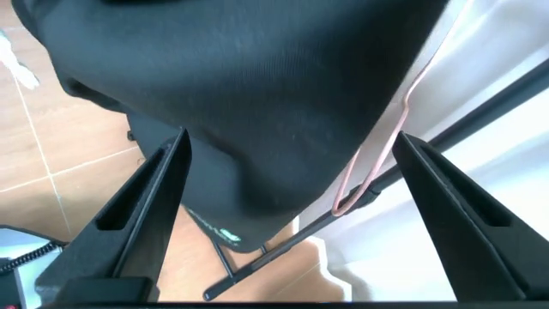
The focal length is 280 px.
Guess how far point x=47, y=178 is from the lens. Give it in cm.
102.9
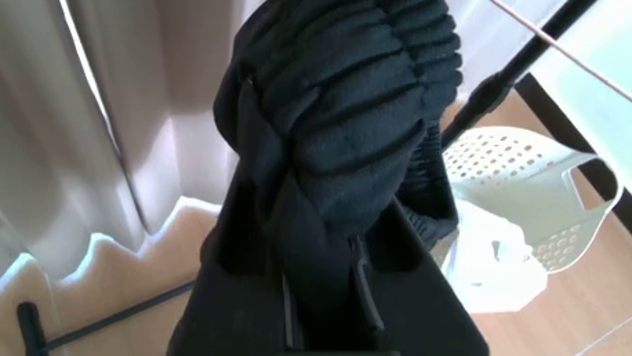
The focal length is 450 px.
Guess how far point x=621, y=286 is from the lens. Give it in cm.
146.1
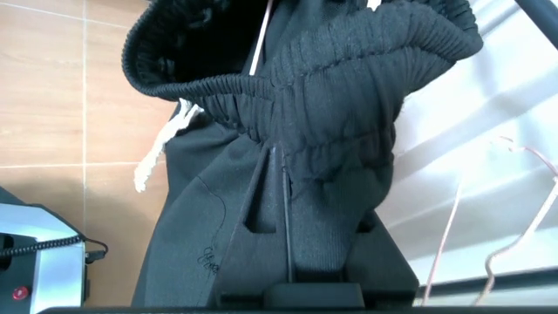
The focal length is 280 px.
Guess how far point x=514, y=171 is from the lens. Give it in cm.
58.3
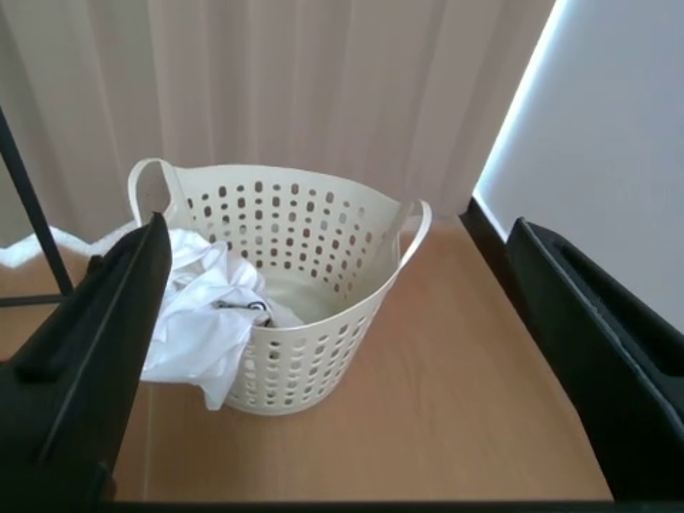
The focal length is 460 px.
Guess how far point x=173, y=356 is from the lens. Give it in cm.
57.1
